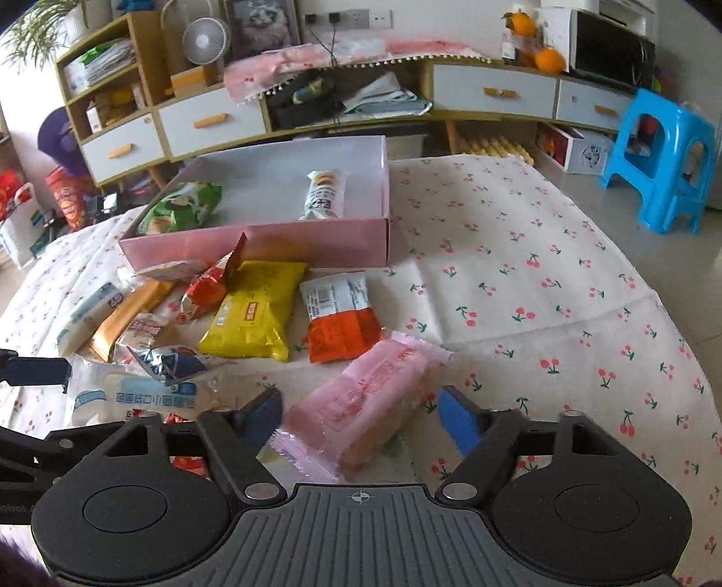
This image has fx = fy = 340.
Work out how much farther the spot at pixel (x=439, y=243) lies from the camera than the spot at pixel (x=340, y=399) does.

143mm

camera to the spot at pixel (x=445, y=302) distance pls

232mm

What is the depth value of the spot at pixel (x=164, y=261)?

266mm

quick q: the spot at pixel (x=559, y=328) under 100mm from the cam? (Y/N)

N

